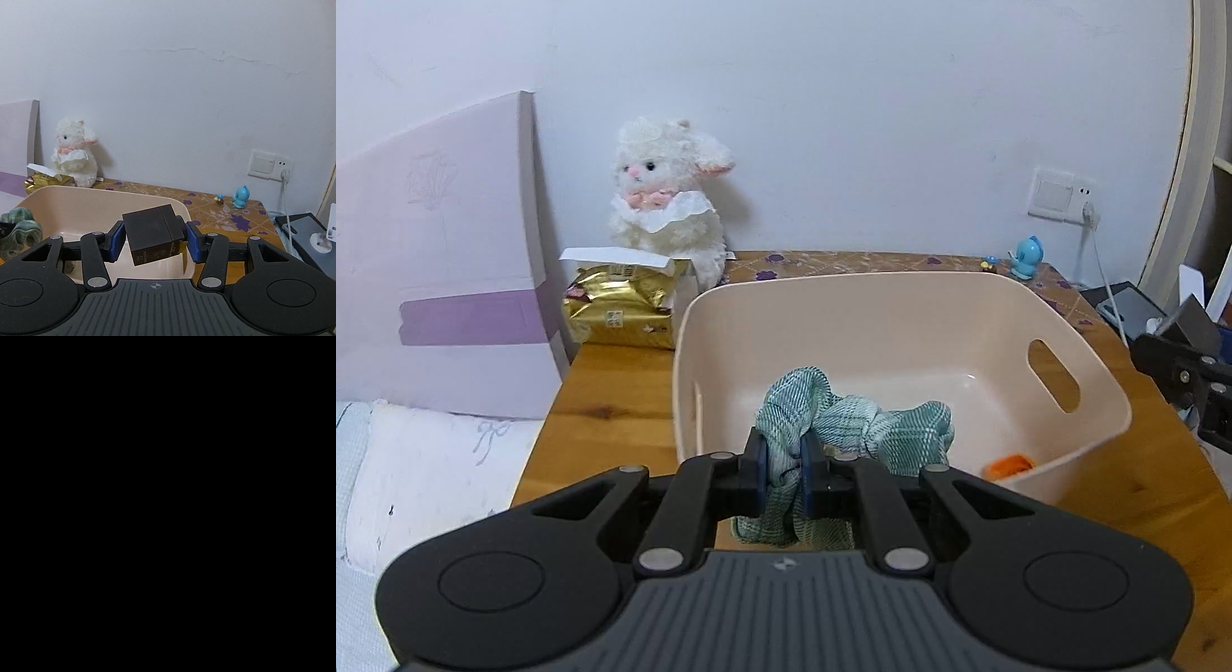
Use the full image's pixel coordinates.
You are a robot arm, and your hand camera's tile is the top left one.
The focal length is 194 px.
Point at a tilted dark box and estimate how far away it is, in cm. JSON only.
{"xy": [153, 237], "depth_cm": 12.0}
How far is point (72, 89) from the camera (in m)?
0.558
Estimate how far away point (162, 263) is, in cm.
34.0
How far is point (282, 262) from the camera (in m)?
0.060
